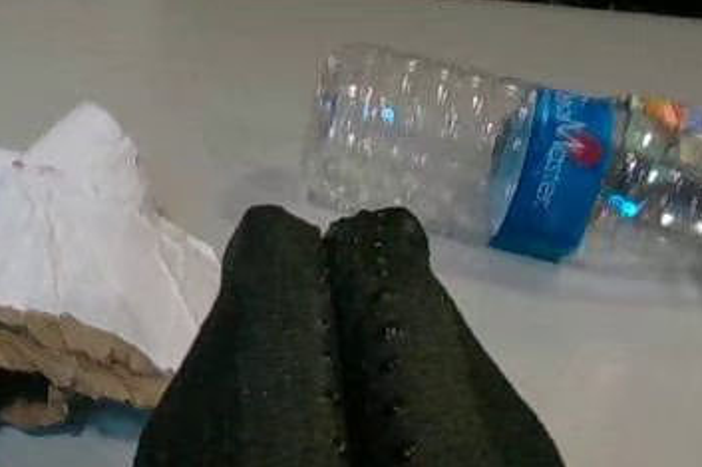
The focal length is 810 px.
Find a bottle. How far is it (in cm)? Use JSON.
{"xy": [516, 165], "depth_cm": 23.0}
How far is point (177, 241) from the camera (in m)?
0.199
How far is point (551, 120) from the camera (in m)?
0.229
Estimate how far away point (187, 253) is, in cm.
19.6
